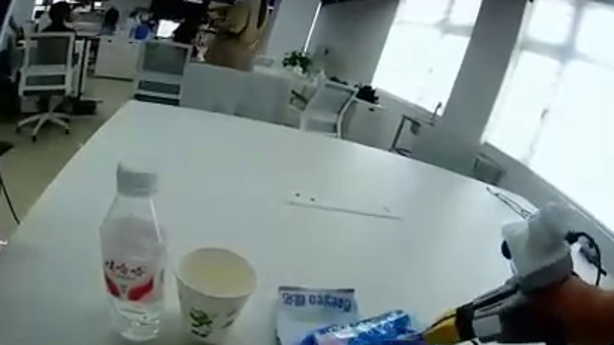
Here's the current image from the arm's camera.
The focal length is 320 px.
Find the true width of the white paper cup. [centimetres] Digits only.
Answer: 7
Compute the depth of the white paper cup in camera coordinates. [centimetres] Digits only.
Answer: 30
